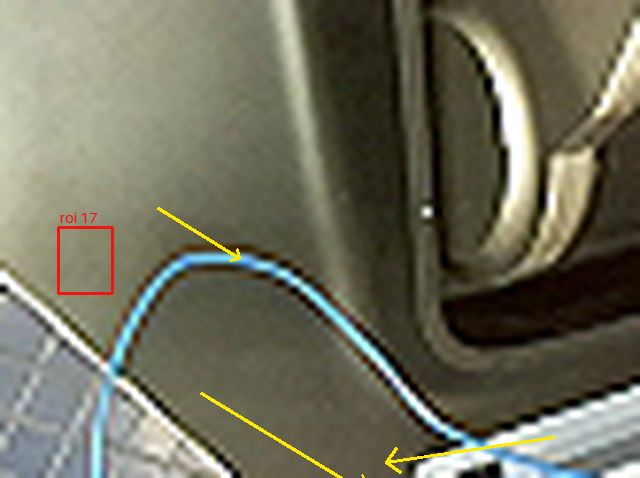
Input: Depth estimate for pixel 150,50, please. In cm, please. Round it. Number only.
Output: 29
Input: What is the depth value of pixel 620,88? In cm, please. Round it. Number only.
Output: 23
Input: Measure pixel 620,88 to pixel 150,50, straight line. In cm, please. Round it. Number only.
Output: 18
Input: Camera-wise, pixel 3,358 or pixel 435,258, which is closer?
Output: pixel 435,258
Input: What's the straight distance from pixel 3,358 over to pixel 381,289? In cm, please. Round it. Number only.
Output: 40
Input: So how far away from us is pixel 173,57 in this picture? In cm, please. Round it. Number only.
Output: 29
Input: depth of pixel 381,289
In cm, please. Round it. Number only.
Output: 32
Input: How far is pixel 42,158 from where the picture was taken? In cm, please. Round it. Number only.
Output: 27
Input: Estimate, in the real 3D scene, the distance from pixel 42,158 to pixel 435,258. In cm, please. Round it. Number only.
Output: 17
